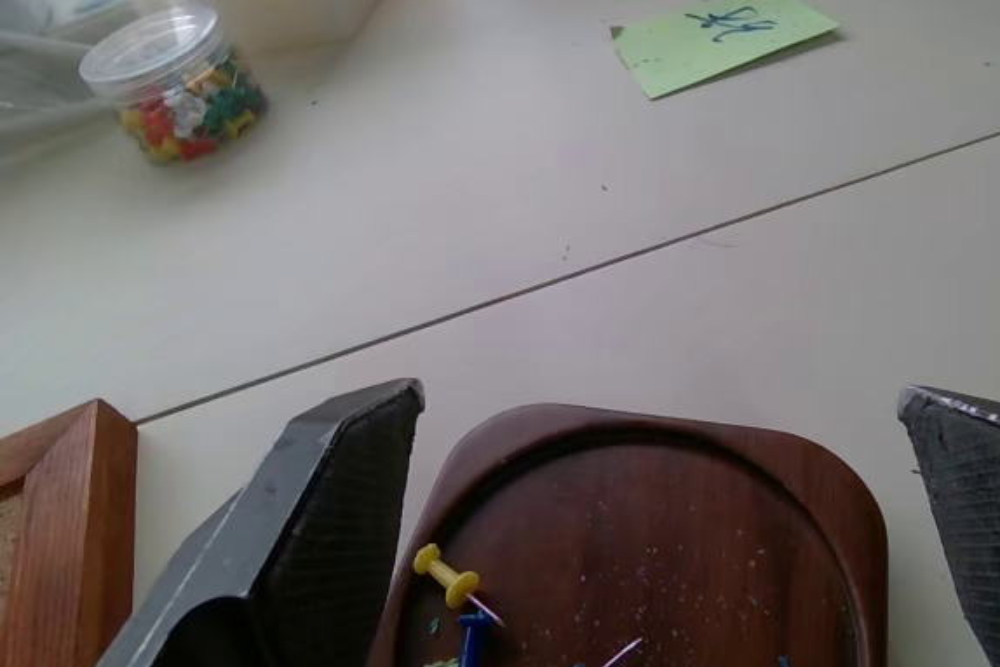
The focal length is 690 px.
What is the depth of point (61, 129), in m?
0.354
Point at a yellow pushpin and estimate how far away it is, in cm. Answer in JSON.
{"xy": [427, 561], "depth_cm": 14.8}
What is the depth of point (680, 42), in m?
0.296
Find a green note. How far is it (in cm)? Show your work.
Location: (671, 53)
Edge pixels: (628, 65), (800, 3)
Span in the image = √((800 − 628)² + (65 − 3)²) = 183 px
Actual span ≈ 8.3 cm
Depth = focal length × actual span ÷ span in the image = 690 × 8.3 ÷ 183 = 31.3 cm
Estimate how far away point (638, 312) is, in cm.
19.9
